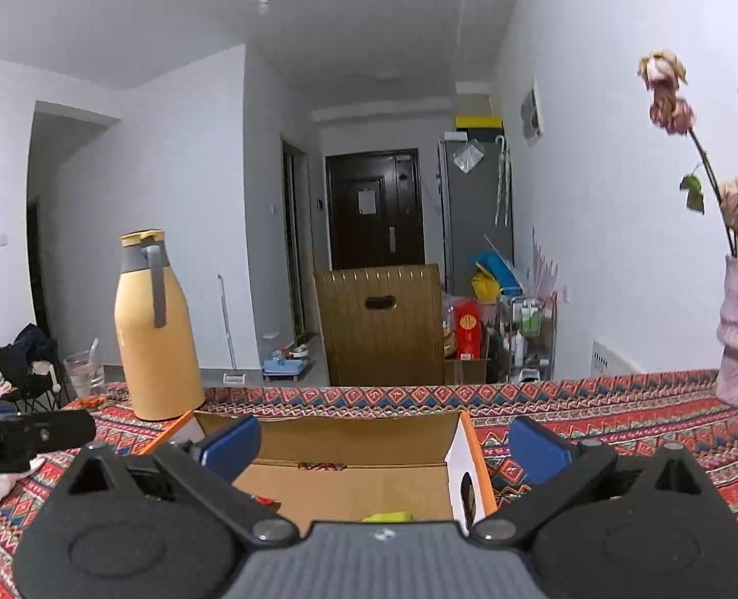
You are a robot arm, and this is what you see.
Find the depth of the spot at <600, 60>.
992 millimetres, roughly.
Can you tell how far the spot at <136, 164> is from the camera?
Looks like 2735 millimetres.
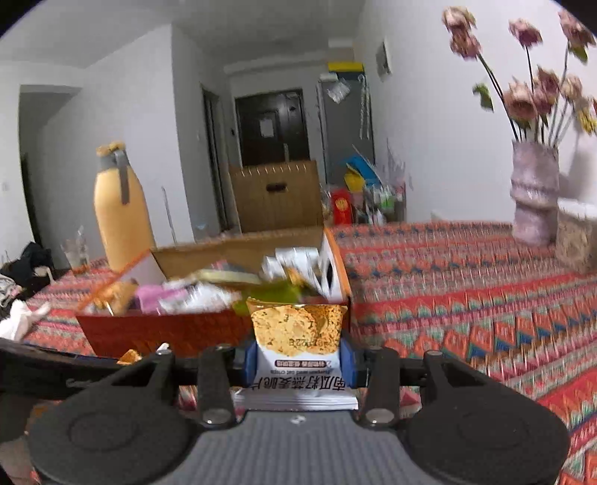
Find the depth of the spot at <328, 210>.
1908 millimetres, roughly.
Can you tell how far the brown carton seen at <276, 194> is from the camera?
Looks like 1180 millimetres.
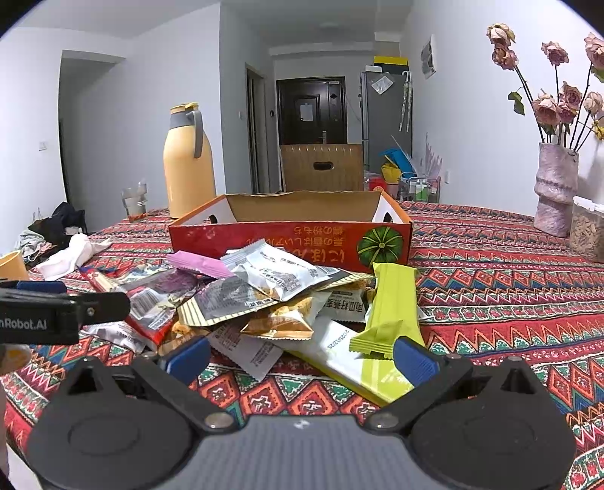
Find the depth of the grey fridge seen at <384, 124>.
2698 millimetres, roughly.
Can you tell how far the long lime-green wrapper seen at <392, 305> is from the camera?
Looks like 212 millimetres.
